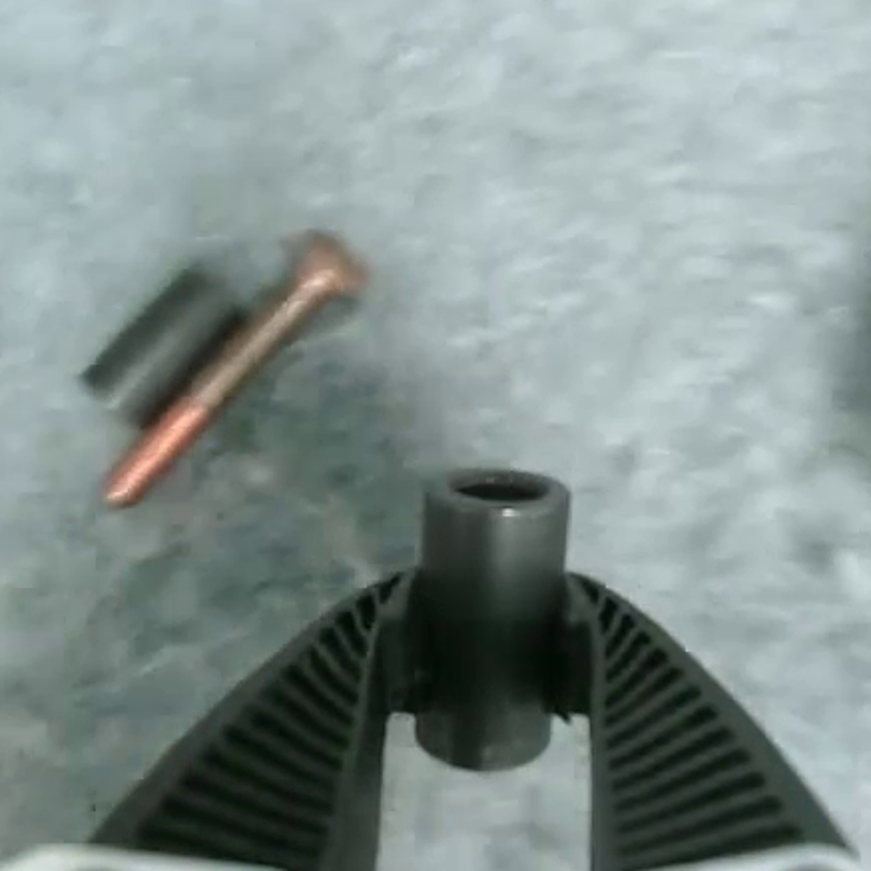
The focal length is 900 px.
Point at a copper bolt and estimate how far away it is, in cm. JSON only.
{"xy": [325, 274], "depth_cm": 19.7}
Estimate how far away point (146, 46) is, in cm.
23.4
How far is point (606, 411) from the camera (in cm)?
19.4
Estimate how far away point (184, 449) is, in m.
0.197
